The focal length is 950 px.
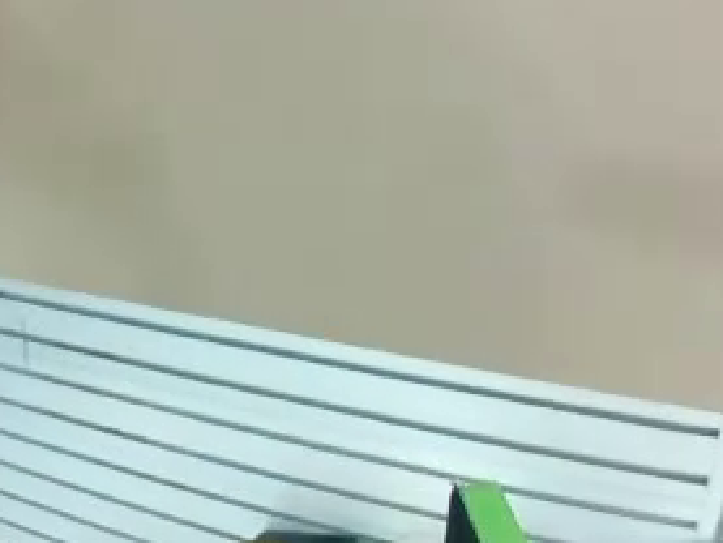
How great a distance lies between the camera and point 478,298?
0.377 meters

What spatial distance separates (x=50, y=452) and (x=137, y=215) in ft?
1.124

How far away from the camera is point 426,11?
1.134 ft

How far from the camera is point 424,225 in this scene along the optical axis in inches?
14.77

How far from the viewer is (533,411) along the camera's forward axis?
53.2 cm

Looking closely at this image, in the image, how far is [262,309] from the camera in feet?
1.360

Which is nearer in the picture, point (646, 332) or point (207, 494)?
point (646, 332)

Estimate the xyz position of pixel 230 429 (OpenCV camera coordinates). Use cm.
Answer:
(-8.4, 10.5, 61.7)

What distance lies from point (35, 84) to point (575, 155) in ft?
0.810

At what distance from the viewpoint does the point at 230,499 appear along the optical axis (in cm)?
63.5

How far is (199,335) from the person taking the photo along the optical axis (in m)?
0.602

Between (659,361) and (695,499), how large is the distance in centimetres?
19.6

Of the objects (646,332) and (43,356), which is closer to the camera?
(646,332)

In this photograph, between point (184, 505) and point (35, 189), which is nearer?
point (35, 189)

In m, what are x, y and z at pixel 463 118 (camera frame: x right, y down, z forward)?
(0.039, -0.057, 0.355)

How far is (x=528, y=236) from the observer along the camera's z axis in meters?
0.361

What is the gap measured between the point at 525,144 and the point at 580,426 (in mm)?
229

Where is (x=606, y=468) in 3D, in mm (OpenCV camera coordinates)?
(143, 111, 526)

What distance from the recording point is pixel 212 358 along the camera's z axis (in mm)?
603

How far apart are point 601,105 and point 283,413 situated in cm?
33.0

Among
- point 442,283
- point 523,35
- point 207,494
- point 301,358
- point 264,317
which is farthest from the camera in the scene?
point 207,494

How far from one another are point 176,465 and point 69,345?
0.114 m

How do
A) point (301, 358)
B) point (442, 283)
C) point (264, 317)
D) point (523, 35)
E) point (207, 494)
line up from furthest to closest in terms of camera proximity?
1. point (207, 494)
2. point (301, 358)
3. point (264, 317)
4. point (442, 283)
5. point (523, 35)
